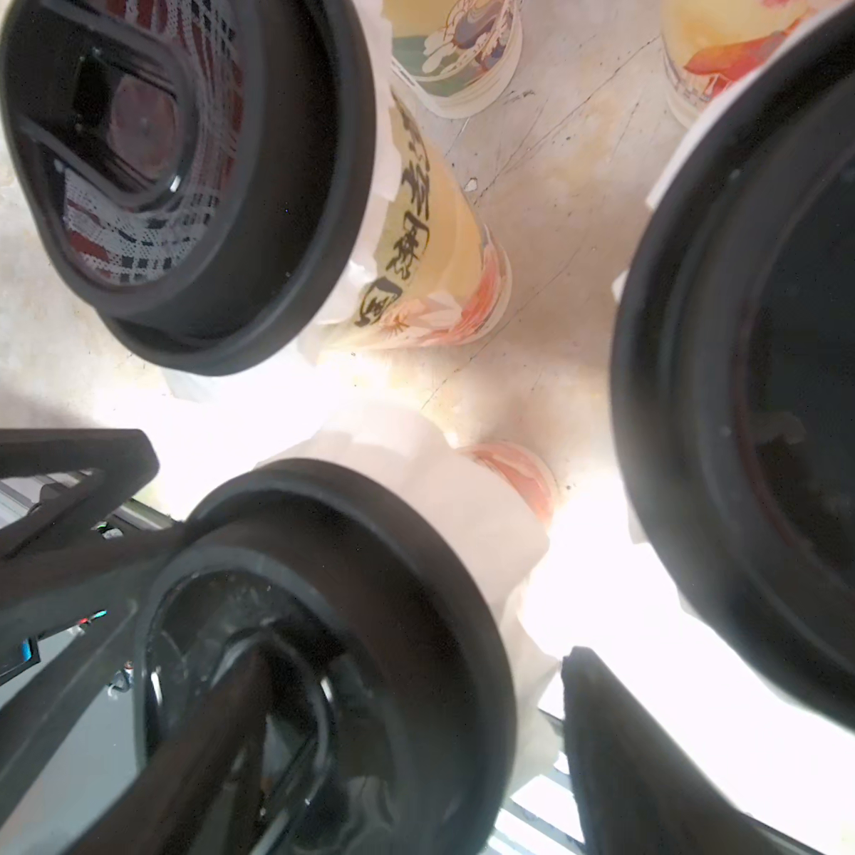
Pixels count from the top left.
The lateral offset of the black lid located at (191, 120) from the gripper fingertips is 3.8 cm left.
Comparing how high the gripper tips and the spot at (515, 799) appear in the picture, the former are higher.
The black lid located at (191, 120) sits 8.1 cm from the camera.
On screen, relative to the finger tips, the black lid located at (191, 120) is higher.
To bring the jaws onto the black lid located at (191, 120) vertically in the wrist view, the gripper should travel 9.4 cm up.
